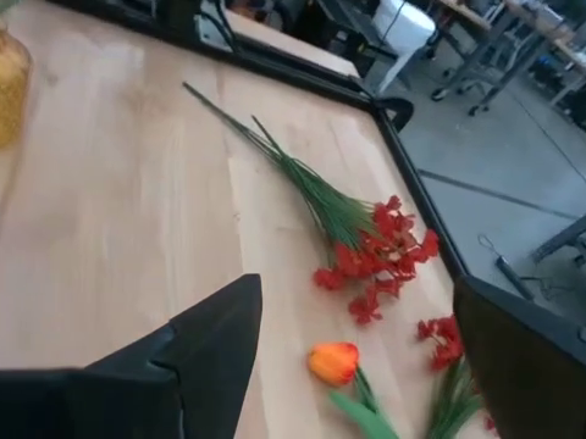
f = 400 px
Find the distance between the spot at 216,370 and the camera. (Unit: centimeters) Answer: 7 cm, roughly.
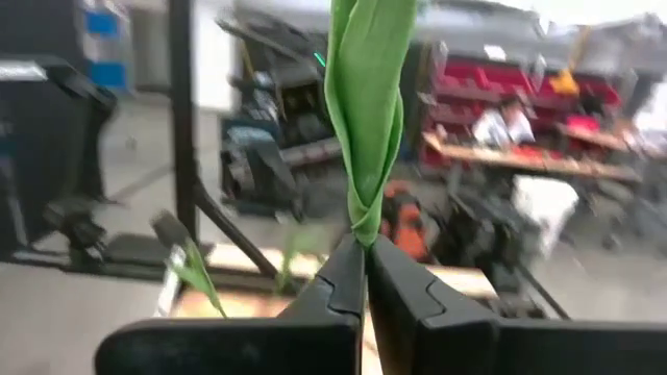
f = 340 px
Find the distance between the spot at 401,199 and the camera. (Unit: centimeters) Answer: 221 cm, roughly.
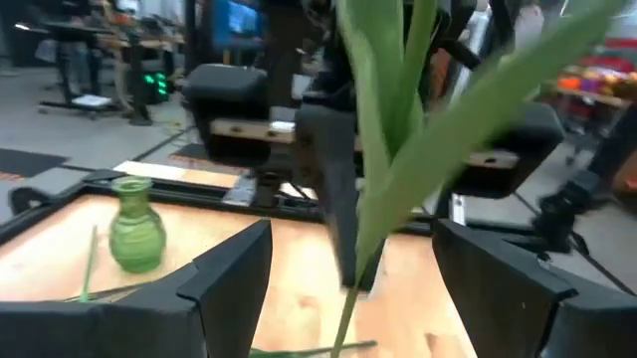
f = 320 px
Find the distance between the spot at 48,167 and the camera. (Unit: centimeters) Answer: 252 cm, roughly.
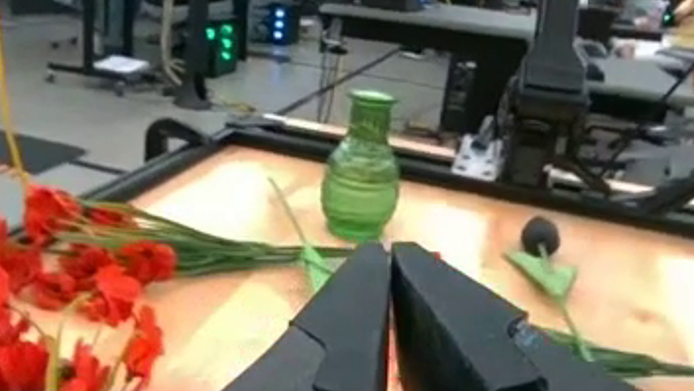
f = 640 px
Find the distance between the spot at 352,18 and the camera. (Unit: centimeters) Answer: 140 cm, roughly.
